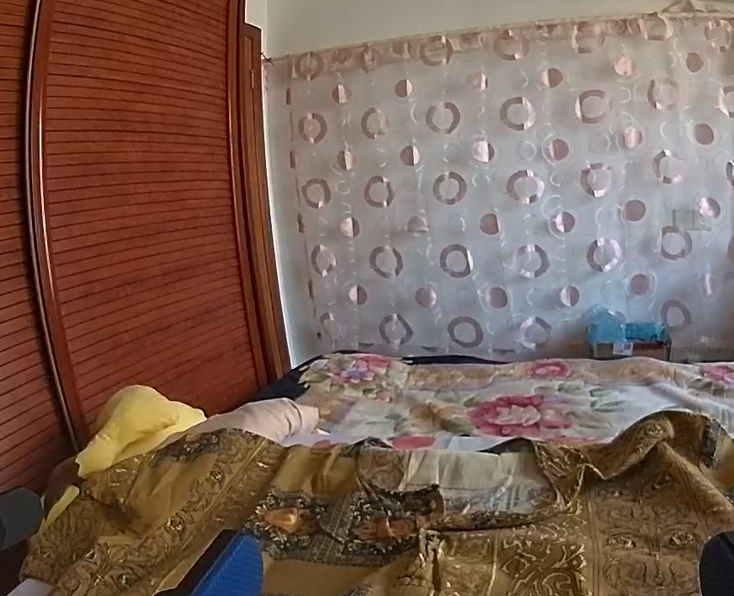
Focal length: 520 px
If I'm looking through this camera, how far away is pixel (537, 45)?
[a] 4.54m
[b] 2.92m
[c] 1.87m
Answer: c
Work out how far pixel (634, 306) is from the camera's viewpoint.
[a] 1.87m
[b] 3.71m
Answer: a
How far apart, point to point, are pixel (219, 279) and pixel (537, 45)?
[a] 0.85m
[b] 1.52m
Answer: b
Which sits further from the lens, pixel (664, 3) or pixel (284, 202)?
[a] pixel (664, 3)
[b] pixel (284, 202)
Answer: b
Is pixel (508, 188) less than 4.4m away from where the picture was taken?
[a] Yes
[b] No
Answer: a
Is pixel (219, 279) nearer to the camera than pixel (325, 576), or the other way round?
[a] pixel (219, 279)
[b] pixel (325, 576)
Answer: b
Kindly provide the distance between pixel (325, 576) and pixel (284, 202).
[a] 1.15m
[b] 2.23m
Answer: b
